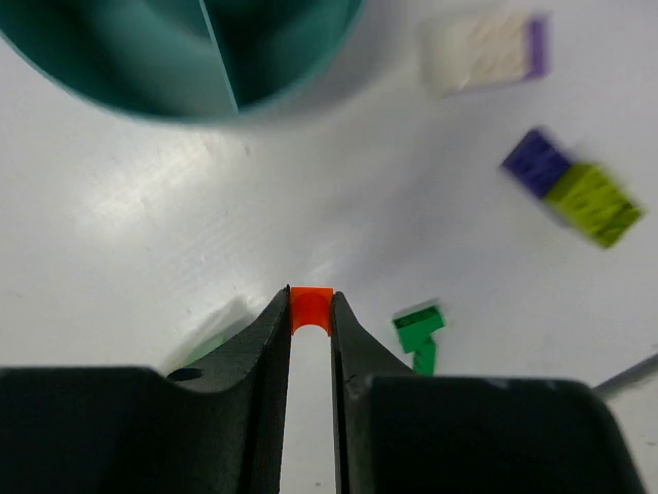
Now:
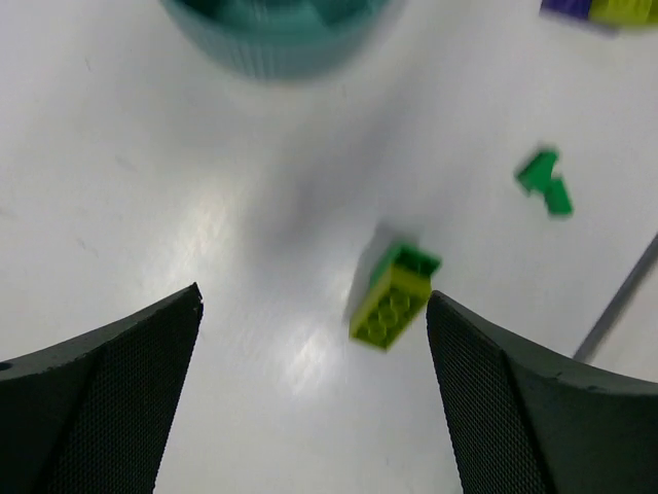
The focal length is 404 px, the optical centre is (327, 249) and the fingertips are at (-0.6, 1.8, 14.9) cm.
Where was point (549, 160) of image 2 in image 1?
[432, 322]
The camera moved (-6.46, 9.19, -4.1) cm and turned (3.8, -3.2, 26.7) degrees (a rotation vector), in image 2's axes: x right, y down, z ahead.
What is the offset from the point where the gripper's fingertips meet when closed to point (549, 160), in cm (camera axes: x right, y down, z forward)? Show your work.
In image 1: (432, 322)
Lens distortion: small
Corrected for the turn = (432, 322) rotated by (-3.8, 3.2, -26.7) degrees = (486, 288)
Disparity in y = 288 - 160 = 128 px
Pixels from centre = 288 - 249 = 39 px
Depth = (focal length * move down - pixels from centre * move ahead) / disparity = (404 * 9.19 - 39 * (-4.1)) / 128 = (3712.76 - (-159.9)) / 128 = 3872.66 / 128 = 30.3 cm
Right of the camera ~ 16.9 cm
Down from the camera ~ -6.8 cm
Offset = (right, down, depth) - fingertips = (16.9, -6.8, 30.3) - (-0.6, 1.8, 14.9) = (17.5, -8.6, 15.4) cm
Between the fingers? no
